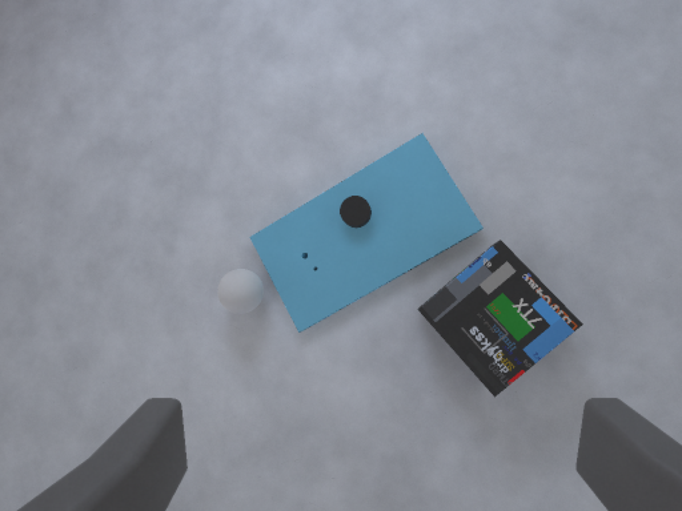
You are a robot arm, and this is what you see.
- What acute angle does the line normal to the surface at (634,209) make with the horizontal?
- 90°.
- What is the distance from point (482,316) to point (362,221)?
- 13.2 centimeters.
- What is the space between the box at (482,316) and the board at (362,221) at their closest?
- 1.7 centimeters.
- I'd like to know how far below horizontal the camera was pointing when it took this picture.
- 78°.
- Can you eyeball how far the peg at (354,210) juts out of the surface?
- 1.2 centimeters.
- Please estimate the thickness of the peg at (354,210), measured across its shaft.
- 2.8 centimeters.
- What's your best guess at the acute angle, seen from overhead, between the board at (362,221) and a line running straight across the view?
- 29°.
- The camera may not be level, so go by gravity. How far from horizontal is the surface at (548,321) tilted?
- 0°.
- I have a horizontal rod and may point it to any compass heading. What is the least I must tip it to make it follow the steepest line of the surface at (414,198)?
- 0°.
